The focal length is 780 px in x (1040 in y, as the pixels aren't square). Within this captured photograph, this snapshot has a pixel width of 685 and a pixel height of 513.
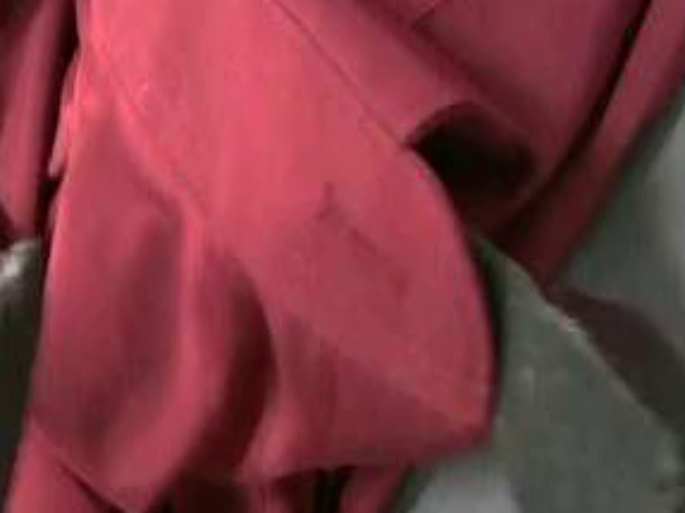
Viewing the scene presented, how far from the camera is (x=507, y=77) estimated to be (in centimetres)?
15.9

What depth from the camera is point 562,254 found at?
0.540 ft

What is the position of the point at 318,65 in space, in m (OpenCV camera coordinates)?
(-0.005, -0.025, 0.139)

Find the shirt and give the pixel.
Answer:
(258,32)

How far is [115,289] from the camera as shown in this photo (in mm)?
160

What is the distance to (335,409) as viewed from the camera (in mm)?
147

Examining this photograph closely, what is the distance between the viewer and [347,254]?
0.462 ft

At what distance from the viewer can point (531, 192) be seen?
161 mm

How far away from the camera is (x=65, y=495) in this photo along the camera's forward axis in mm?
166

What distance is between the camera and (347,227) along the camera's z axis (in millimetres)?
141

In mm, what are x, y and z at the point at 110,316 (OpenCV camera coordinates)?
(-50, 9, 161)
